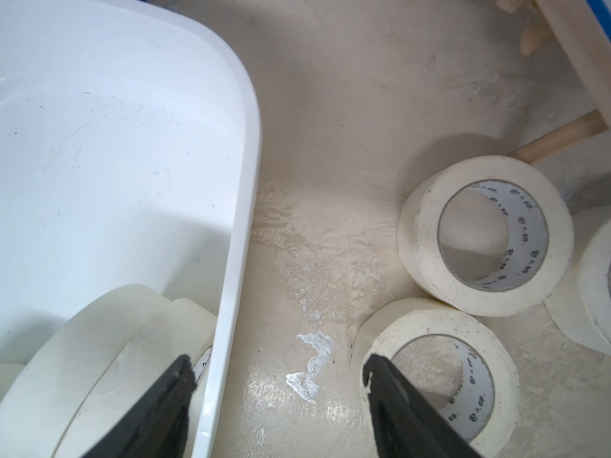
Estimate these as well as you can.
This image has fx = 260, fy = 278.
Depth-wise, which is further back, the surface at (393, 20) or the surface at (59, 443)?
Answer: surface at (393, 20)
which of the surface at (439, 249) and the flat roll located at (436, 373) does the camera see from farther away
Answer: flat roll located at (436, 373)
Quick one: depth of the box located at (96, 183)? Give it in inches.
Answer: 9.4
